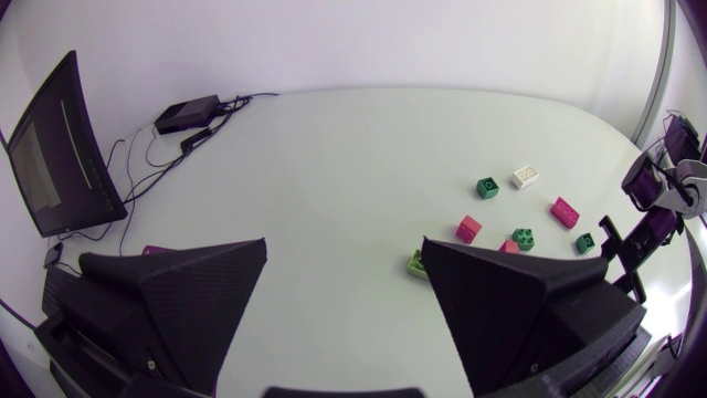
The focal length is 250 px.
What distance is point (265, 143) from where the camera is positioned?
58.5 cm

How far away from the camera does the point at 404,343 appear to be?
0.262m

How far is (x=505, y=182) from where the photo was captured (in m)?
0.421

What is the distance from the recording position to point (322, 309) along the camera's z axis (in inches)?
12.10

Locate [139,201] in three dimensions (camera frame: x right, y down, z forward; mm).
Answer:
(-523, 57, 494)

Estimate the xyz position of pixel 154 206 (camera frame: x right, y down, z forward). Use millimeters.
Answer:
(-450, 63, 478)

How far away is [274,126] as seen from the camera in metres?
0.633

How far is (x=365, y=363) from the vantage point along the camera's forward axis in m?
0.250

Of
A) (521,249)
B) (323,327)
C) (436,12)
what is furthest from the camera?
(436,12)

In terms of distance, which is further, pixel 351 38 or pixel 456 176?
pixel 351 38

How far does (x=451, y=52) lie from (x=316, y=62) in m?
0.410

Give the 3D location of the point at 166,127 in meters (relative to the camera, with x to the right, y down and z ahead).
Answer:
(-0.604, -0.179, 0.699)

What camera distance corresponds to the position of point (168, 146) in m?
0.649

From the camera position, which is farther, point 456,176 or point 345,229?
point 456,176

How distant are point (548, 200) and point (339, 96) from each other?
1.991ft

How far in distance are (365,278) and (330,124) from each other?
0.393 m

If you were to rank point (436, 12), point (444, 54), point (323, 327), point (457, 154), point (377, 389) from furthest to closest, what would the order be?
point (444, 54)
point (436, 12)
point (457, 154)
point (323, 327)
point (377, 389)

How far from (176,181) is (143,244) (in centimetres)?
18.5

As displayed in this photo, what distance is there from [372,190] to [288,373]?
0.326m

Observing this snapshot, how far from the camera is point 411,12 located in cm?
56.0

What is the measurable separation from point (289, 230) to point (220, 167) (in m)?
0.267

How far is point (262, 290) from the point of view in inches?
13.08

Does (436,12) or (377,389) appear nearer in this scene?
(377,389)
